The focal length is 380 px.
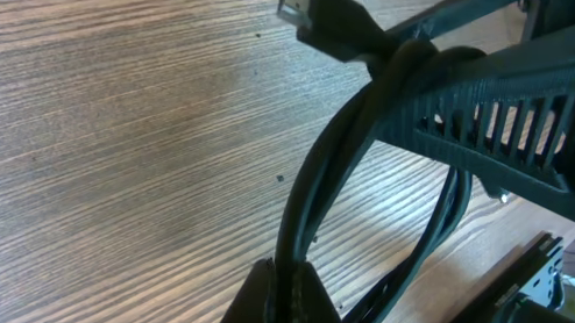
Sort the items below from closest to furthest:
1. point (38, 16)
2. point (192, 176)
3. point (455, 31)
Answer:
point (38, 16), point (192, 176), point (455, 31)

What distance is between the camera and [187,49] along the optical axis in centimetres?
20.2

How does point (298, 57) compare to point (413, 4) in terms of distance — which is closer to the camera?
point (298, 57)

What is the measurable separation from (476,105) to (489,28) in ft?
0.973

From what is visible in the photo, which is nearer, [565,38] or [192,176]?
[565,38]

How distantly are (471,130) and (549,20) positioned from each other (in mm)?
54

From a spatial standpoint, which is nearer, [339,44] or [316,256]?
[339,44]

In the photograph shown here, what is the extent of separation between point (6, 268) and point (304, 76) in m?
0.191

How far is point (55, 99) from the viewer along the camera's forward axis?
173 mm

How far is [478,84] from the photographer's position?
3.95 inches

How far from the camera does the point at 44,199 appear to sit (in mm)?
179

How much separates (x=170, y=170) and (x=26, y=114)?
7.3 centimetres

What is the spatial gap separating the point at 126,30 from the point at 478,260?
1.361 feet

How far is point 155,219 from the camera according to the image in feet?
0.691

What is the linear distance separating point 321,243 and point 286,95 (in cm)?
11.4

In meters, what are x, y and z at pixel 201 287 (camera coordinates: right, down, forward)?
(-0.053, 0.078, 0.236)

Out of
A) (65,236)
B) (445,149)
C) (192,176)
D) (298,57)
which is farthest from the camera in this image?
(298,57)

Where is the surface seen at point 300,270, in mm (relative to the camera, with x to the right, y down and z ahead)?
(3, 25, 87)

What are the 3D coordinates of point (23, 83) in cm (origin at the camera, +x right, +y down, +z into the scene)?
(-11.8, -3.5, 16.5)

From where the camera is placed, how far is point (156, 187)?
8.17 inches

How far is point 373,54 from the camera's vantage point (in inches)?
5.11

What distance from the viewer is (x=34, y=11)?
162 mm

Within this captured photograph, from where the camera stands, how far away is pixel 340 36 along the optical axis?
12.0cm
